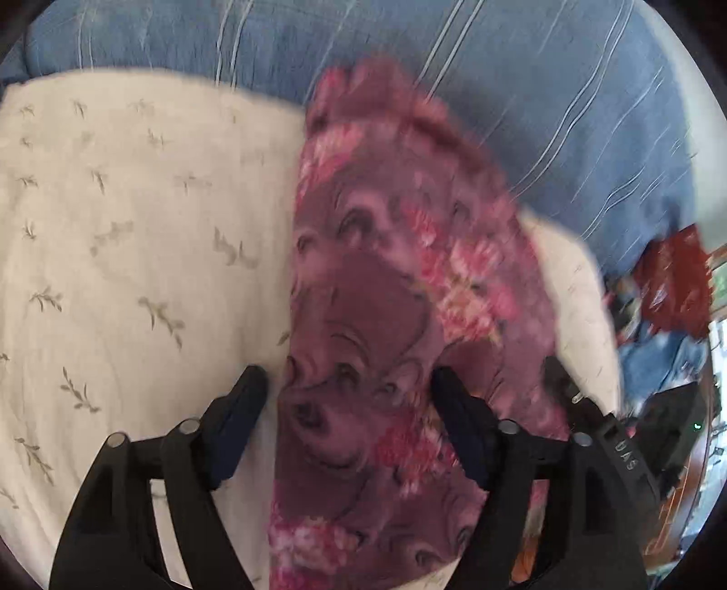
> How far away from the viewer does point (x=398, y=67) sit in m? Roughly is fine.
0.15 m
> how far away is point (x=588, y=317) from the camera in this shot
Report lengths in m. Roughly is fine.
0.32 m
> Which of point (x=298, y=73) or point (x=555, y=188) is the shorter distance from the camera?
point (x=298, y=73)
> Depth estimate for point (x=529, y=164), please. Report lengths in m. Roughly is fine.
0.22 m
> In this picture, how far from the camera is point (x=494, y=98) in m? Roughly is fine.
0.17 m
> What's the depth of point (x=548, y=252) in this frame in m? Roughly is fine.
0.32 m
